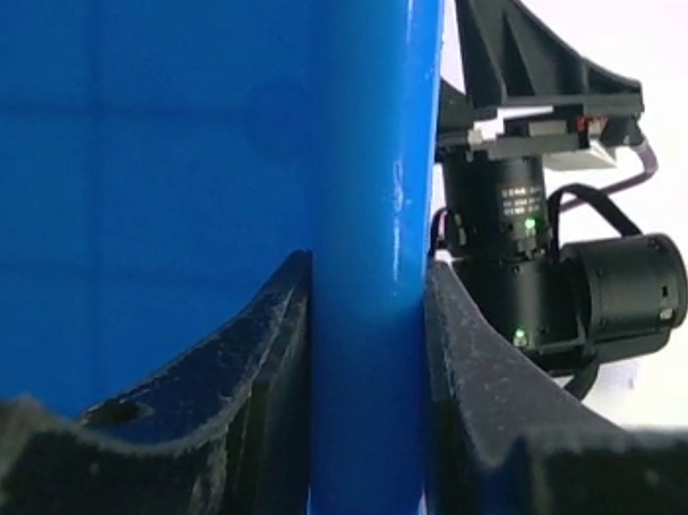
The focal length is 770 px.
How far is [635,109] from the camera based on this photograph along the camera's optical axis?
0.389 m

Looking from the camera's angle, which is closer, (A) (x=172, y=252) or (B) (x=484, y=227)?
(A) (x=172, y=252)

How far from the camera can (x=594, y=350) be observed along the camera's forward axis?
43.4 centimetres

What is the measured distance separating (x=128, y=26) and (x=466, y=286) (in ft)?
0.898

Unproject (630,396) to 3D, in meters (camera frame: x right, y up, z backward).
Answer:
(0.385, -0.186, -1.028)

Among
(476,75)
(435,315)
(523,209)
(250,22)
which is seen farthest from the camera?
(523,209)

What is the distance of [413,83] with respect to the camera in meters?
0.125

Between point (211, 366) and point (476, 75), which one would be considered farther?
point (476, 75)

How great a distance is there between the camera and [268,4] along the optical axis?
179mm

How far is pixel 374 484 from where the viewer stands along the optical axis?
13.2 centimetres

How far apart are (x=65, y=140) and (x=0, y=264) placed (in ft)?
0.124

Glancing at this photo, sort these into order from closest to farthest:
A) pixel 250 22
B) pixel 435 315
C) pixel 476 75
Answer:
pixel 435 315 < pixel 250 22 < pixel 476 75

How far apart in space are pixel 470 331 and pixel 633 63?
2.411 ft

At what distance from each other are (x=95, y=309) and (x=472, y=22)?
0.760ft

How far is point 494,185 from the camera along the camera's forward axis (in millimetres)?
404

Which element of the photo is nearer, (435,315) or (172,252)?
(435,315)

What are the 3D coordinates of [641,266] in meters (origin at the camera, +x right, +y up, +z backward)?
(0.164, -0.005, -0.414)

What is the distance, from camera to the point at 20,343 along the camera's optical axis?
0.208 m

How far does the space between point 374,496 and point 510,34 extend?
0.284 meters

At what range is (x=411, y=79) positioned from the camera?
12.4 centimetres

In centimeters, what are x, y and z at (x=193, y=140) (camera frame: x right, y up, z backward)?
(-3.6, 2.9, -18.9)

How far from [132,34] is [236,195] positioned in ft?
0.152

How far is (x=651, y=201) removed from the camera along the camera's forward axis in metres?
0.845
